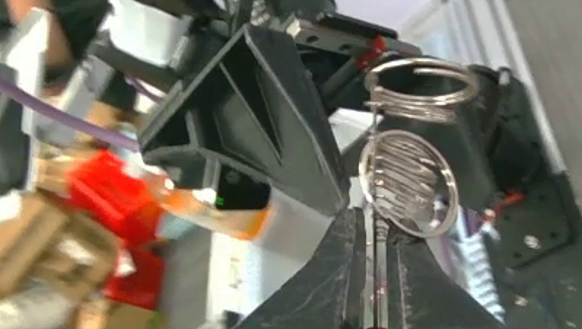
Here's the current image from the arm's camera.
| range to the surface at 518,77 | 2.1 ft |
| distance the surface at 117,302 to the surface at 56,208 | 1.6 ft |
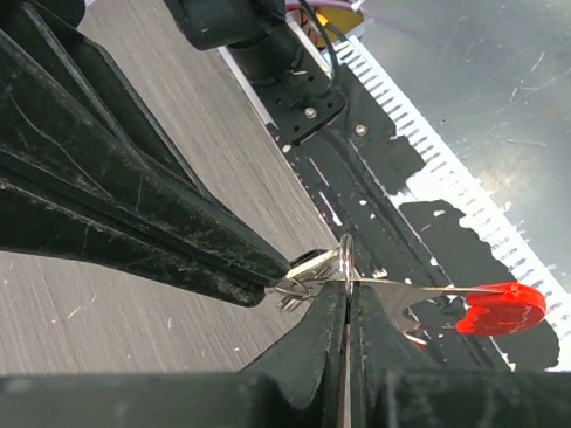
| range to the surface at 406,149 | 1.5 ft |
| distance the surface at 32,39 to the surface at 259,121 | 1.4 ft |
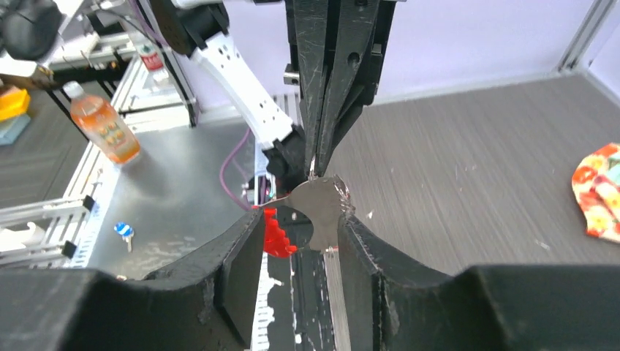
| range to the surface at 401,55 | 2.6 ft |
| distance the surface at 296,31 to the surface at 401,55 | 2.3 ft |
